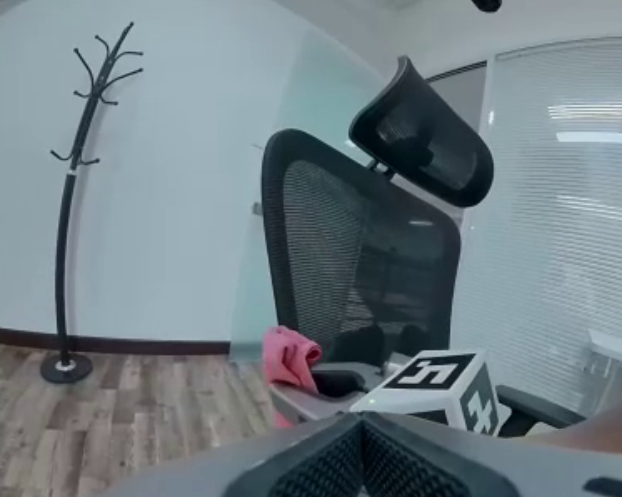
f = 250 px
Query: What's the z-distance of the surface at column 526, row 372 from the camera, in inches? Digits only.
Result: 31.7
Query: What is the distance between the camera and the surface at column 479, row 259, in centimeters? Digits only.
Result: 113.7
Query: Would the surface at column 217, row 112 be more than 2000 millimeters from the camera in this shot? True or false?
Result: False
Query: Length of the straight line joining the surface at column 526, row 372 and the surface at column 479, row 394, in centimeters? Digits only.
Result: 120.9
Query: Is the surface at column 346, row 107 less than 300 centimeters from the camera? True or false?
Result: True
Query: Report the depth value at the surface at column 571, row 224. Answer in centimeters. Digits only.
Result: 78.0
